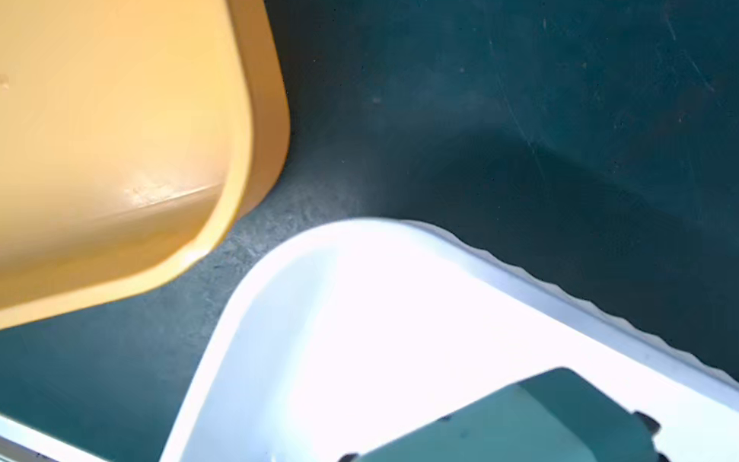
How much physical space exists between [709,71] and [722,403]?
0.400 ft

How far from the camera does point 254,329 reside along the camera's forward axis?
188 mm

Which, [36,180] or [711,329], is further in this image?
[36,180]

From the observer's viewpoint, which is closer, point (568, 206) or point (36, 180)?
point (568, 206)

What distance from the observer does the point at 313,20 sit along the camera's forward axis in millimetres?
214

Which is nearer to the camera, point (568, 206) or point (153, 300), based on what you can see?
point (568, 206)

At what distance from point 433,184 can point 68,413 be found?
18.7cm

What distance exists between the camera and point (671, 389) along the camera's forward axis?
202 millimetres

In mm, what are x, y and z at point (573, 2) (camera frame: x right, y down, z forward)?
(82, -86, 190)

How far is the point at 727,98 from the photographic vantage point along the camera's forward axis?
0.597ft

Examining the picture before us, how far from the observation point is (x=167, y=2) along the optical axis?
22.2 cm

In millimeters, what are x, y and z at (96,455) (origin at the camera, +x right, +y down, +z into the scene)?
(-115, 92, 264)

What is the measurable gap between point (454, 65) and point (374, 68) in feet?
0.108

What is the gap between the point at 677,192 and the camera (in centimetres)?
19.2

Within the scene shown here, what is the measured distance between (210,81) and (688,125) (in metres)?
0.196

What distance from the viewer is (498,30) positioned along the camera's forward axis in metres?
0.199

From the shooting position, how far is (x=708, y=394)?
14.4cm

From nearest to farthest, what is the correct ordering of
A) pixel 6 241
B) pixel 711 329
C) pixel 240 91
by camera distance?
1. pixel 240 91
2. pixel 711 329
3. pixel 6 241

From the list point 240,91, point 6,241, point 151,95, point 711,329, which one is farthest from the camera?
point 6,241

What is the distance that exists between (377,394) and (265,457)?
5.1 cm

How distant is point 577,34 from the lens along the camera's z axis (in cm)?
19.2

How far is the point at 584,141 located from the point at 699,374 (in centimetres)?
9.4

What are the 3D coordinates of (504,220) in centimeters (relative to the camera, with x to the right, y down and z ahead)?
(5.8, -0.5, 20.9)
